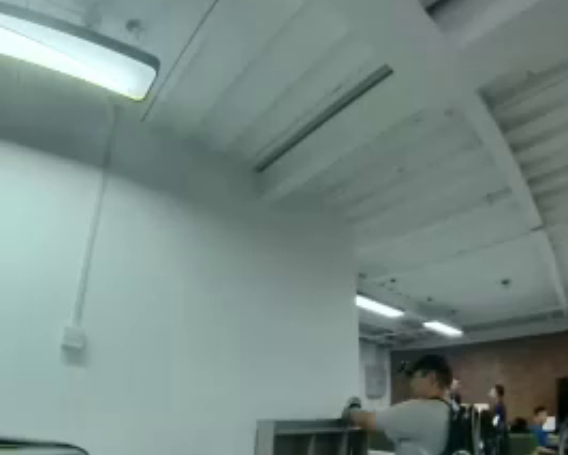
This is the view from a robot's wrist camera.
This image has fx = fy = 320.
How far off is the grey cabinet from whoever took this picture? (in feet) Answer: 5.1 feet
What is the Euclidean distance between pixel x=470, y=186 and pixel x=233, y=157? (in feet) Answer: 5.4 feet
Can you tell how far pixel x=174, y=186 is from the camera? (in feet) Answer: 5.6 feet
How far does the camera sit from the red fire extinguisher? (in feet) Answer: The camera can't see the red fire extinguisher from here.
